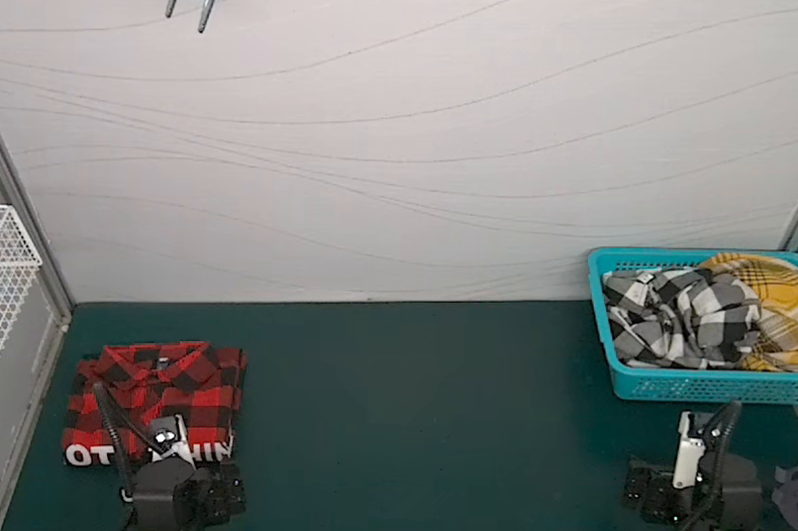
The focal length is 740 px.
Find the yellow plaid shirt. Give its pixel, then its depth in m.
(797, 330), 1.069 m
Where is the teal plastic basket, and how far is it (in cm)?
(735, 325), 104.4 cm
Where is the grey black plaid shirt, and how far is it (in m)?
(697, 317), 1.091 m
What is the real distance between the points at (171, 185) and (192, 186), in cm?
3.0
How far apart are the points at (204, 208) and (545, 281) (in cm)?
57.8
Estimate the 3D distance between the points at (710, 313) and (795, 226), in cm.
23.9
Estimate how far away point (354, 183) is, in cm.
109.9
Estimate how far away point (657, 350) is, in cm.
109.4
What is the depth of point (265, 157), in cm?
107.0
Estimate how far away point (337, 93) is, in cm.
98.0
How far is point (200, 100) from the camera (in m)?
0.999
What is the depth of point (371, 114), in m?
0.994
